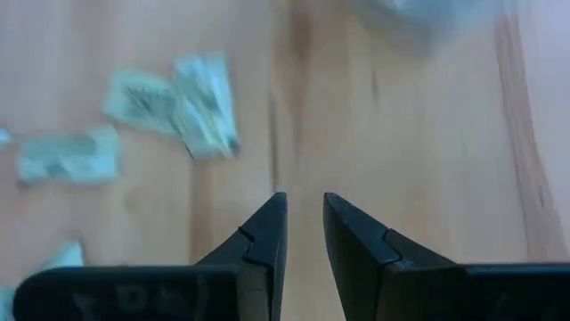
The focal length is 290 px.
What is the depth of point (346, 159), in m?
0.149
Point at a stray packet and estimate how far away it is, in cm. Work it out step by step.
Position in the image: (76, 159)
Edge pixels: (19, 169), (118, 151)
Apparent size = √((118 - 19)² + (169 - 151)²) = 101 px
Actual size ≈ 5.8 cm
Depth = focal length × actual size / apparent size = 290 × 5.8 / 101 = 16.7 cm
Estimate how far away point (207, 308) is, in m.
0.036
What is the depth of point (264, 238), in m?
0.070
